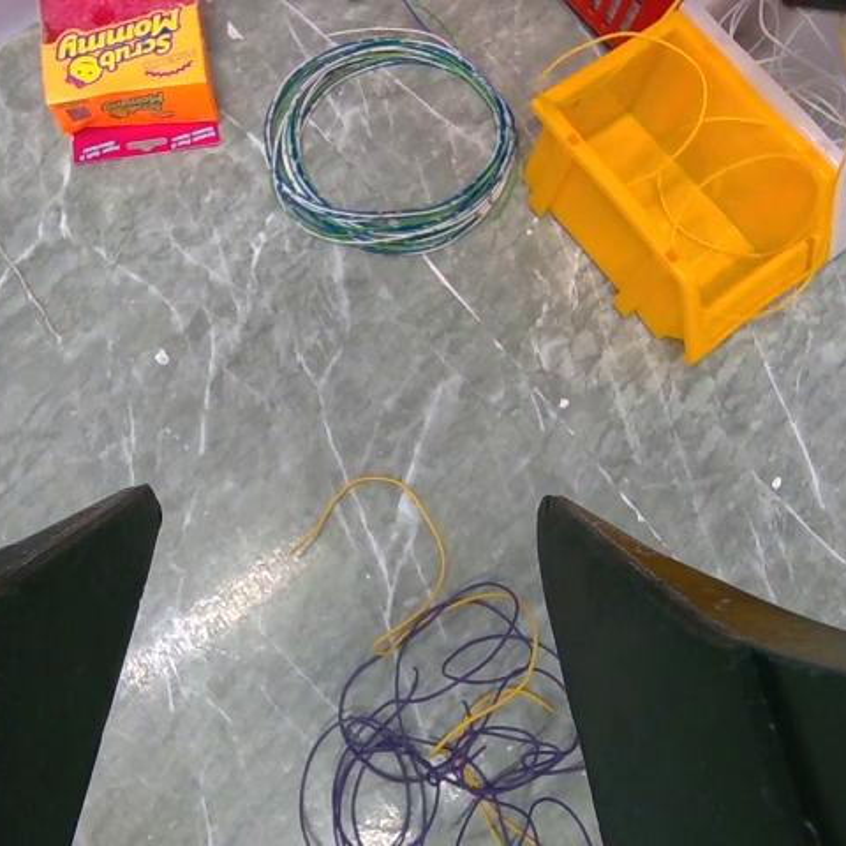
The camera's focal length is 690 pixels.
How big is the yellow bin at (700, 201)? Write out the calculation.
Real size: about 18.5 cm
Edge pixels: (581, 71), (778, 297)
Size in pixels = sqrt((778 - 581)^2 + (297 - 71)^2) = 300 px
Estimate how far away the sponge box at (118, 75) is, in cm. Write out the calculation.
Real size: about 10.4 cm
Edge pixels: (45, 89), (204, 60)
Size in pixels = sqrt((204 - 45)^2 + (89 - 60)^2) = 162 px
Depth = focal length * real size / size in pixels = 690 * 10.4 / 162 = 44.3 cm
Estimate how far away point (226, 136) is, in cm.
47.9
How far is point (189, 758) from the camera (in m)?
0.386
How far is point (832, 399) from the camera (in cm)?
44.6
